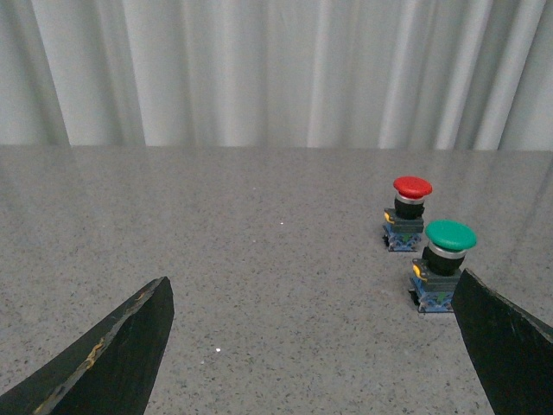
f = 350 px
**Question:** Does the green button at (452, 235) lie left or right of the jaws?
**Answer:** right

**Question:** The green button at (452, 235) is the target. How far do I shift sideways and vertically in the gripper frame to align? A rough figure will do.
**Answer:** right 13 centimeters, down 8 centimeters

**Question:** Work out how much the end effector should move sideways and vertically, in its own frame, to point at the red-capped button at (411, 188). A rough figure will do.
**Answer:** right 13 centimeters, down 8 centimeters

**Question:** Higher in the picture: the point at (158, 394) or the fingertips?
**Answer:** the fingertips

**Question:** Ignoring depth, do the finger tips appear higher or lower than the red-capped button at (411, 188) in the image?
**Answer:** lower

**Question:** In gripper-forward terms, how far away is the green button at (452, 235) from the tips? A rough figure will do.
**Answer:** 15 centimeters

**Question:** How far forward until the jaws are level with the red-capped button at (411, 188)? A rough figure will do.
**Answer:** 23 centimeters

